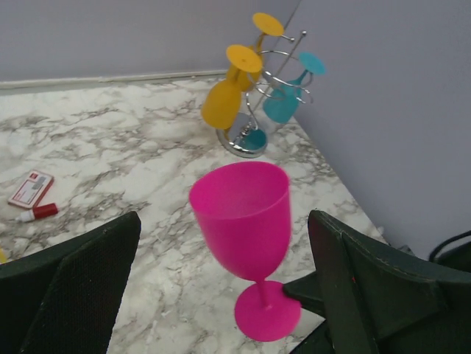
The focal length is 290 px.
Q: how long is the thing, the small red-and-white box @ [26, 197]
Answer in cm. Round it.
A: Roughly 7 centimeters.
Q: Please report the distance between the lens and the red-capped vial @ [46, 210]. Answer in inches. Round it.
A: Roughly 19 inches.
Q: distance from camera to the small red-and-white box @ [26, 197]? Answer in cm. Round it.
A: Roughly 48 centimeters.
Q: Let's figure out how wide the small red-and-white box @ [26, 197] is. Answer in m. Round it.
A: Roughly 0.04 meters.
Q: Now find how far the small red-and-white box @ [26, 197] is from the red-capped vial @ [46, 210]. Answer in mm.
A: Roughly 40 millimeters.
